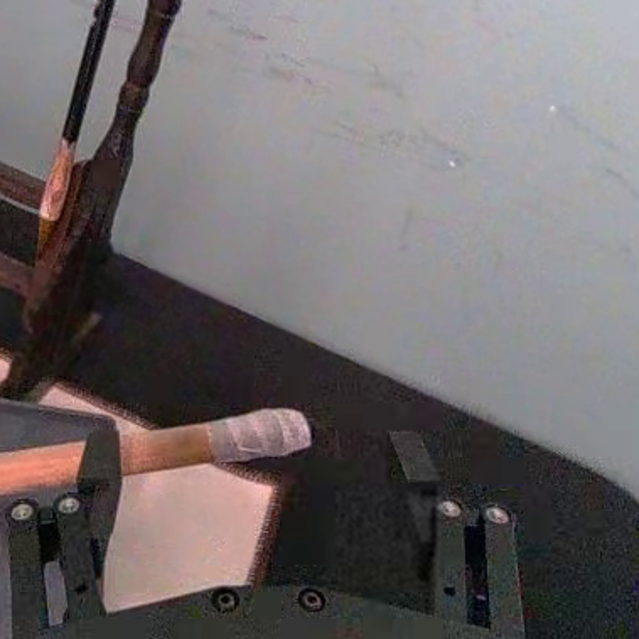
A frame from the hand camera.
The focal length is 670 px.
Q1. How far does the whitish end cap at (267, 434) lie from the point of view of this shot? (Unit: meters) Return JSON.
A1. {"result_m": 0.22}

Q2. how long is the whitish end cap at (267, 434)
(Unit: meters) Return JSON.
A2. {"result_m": 0.03}

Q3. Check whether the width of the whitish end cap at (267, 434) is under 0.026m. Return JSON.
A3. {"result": true}

